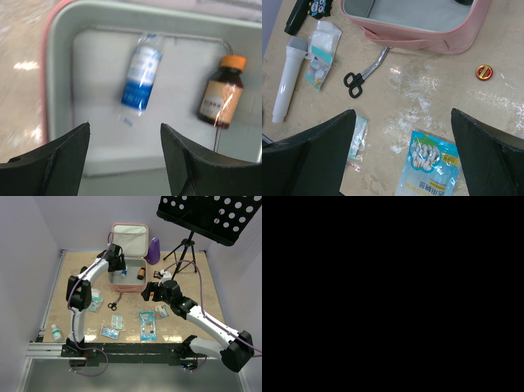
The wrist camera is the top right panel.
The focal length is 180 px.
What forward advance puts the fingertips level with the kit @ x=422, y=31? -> Along the tool axis, the kit @ x=422, y=31 sits beyond the tool tip by 14.9 cm.
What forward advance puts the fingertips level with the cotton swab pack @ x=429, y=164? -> Along the tool axis, the cotton swab pack @ x=429, y=164 sits beyond the tool tip by 1.2 cm.
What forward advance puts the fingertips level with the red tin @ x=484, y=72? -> Along the tool axis, the red tin @ x=484, y=72 sits beyond the tool tip by 12.5 cm.
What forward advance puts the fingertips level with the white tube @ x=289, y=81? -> Along the tool axis, the white tube @ x=289, y=81 sits beyond the tool tip by 22.9 cm.
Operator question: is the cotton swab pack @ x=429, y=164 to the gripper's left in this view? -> no
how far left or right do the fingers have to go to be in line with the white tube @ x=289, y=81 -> The lateral move that lines the hand up with the white tube @ x=289, y=81 is 29.8 cm left.
